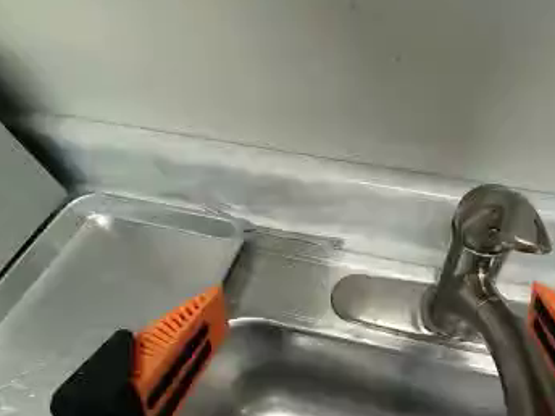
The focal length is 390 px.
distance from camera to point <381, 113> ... 14 in
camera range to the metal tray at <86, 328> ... 18 in
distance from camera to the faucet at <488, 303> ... 9 in
